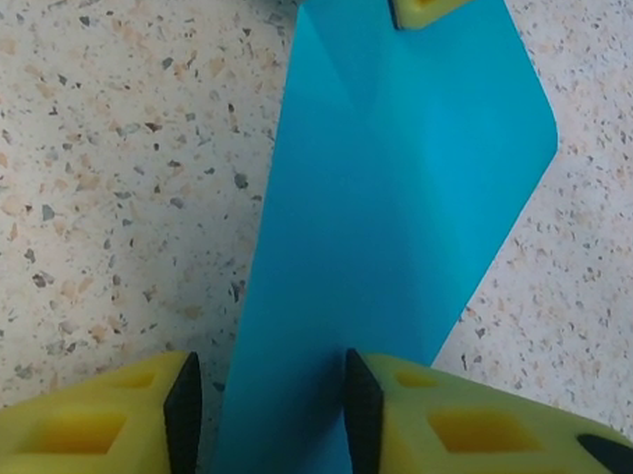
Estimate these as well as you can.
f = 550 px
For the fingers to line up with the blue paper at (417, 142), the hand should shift 3 cm to the right.
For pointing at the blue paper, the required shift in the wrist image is up.
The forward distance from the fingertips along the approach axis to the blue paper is 4 cm.
